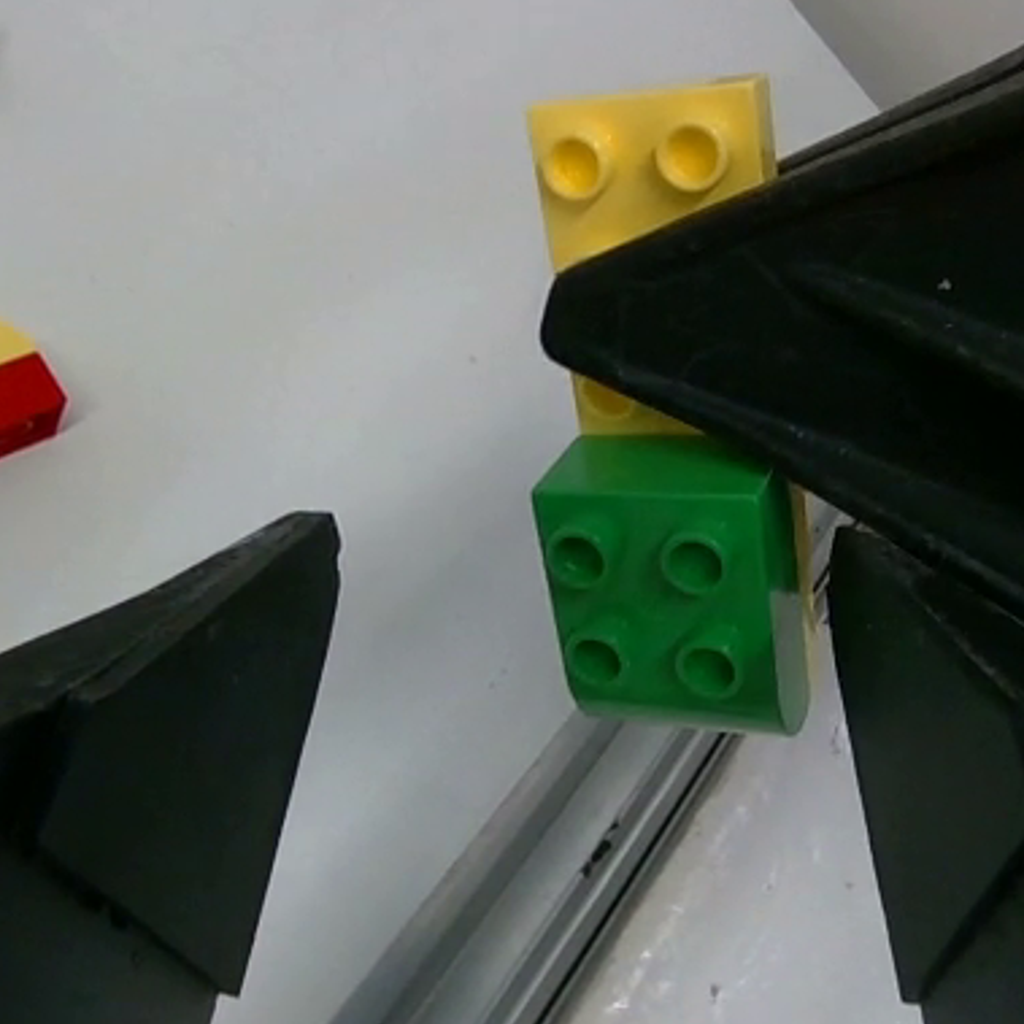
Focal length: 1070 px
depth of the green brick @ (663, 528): 13.6 centimetres
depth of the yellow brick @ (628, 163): 13.8 centimetres
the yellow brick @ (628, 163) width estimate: 1.7 centimetres
